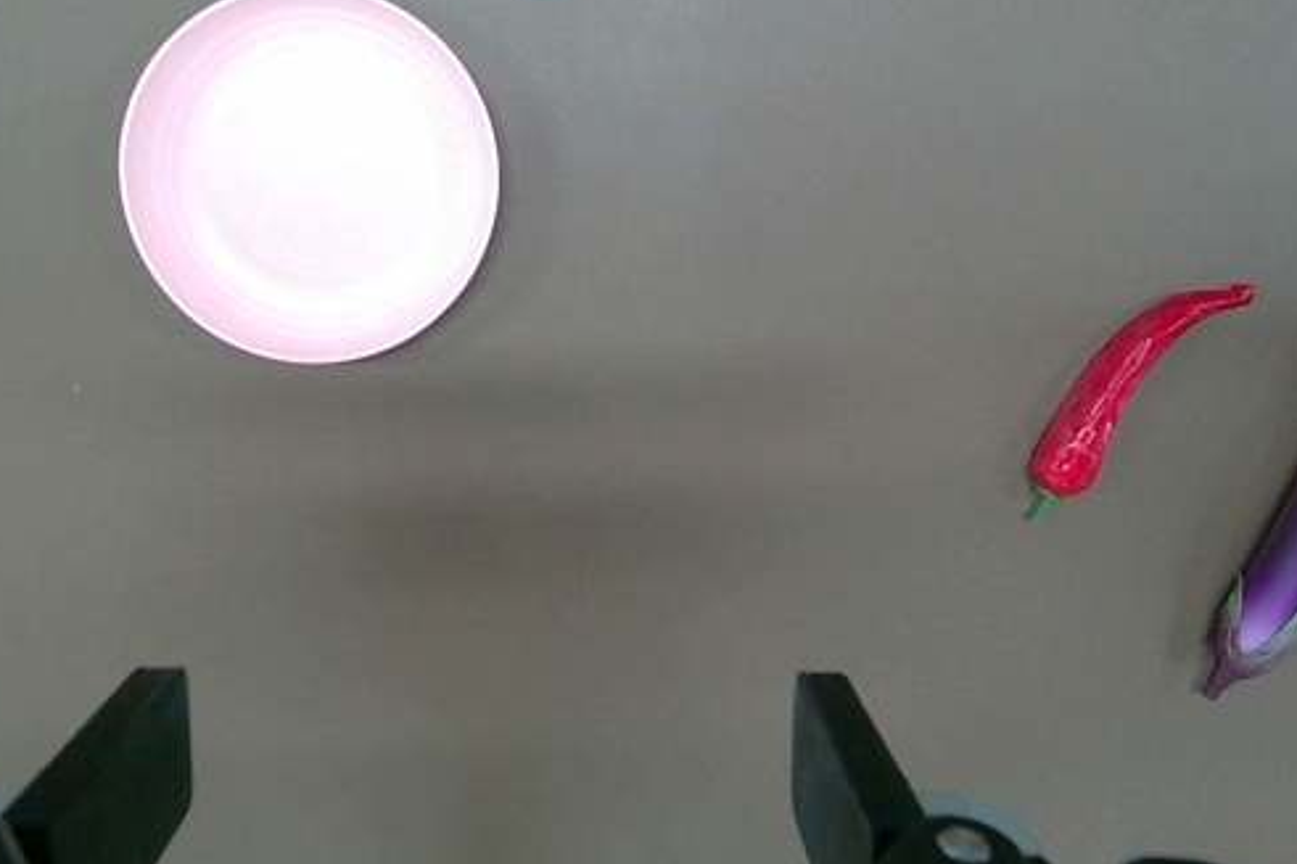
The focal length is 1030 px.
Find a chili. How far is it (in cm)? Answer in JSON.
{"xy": [1121, 389], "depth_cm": 55.8}
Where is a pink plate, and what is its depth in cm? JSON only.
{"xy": [310, 173], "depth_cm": 55.0}
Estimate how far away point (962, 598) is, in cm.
60.1
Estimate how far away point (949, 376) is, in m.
0.581
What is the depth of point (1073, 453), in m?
0.561
